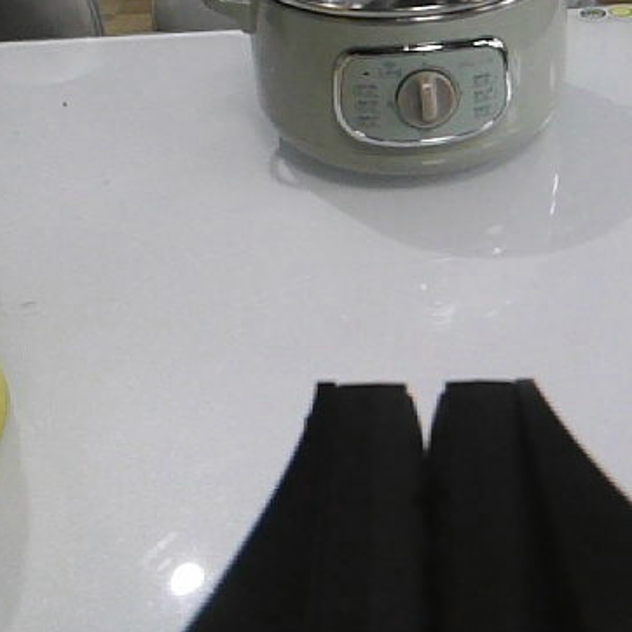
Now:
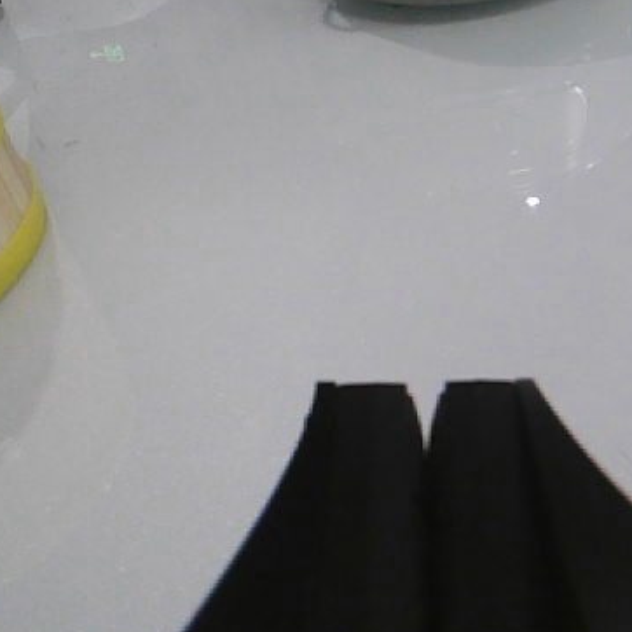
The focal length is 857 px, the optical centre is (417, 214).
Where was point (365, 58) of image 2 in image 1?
[309, 226]
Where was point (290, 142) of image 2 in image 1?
[240, 325]
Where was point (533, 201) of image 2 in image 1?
hidden
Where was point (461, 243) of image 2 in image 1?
hidden
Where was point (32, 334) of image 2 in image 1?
[2, 542]
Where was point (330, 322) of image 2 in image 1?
hidden
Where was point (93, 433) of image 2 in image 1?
out of view
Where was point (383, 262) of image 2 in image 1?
hidden
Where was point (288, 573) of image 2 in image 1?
on the gripper
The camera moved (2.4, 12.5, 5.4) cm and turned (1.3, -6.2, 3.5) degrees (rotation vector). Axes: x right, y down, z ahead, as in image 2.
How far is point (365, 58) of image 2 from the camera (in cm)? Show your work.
In image 1: (309, 226)
Lens distortion: small
Without the rotation = (309, 226) rotated by (-1.3, 6.2, -3.5) degrees = (404, 249)
Parallax in y = 249 − 58 = 191 px
Pixels from centre = 249 − 214 = 35 px
Depth = (focal length × move down − pixels from centre × move ahead) / parallax = (857 × 12.5 − 35 × 5.4) / 191 = (10712.5 − 189) / 191 = 10523.5 / 191 = 55.1 cm
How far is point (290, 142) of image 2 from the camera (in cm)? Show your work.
In image 1: (240, 325)
Lens distortion: small
Without the rotation = (240, 325) rotated by (-1.3, 6.2, -3.5) degrees = (342, 351)
Parallax in y = 351 − 142 = 209 px
Pixels from centre = 351 − 214 = 137 px
Depth = (focal length × move down − pixels from centre × move ahead) / parallax = (857 × 12.5 − 137 × 5.4) / 209 = (10712.5 − 739.8) / 209 = 9972.7 / 209 = 47.7 cm
